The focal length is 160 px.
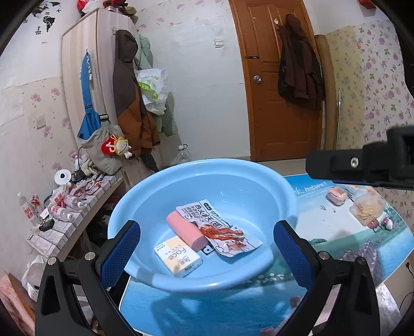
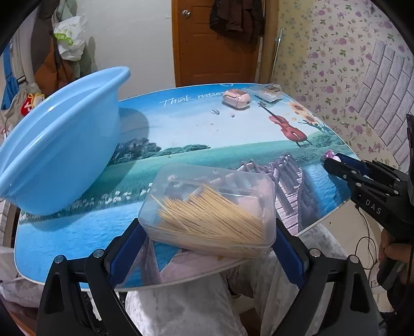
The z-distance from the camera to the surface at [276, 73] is 128.9 cm.
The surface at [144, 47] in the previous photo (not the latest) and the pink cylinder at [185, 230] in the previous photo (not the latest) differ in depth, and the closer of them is the pink cylinder at [185, 230] in the previous photo (not the latest).
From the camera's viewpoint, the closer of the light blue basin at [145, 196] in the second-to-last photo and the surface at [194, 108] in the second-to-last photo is the light blue basin at [145, 196] in the second-to-last photo.
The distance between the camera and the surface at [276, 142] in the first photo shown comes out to 158.2 cm.
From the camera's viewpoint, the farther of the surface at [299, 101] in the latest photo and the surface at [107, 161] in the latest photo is the surface at [299, 101] in the latest photo.
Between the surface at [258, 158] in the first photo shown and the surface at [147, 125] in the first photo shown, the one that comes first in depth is the surface at [147, 125] in the first photo shown.
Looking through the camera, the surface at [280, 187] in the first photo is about 20.6 cm away.
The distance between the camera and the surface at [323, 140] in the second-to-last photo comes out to 146.2 cm.
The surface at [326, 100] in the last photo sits 86.5 cm from the camera.
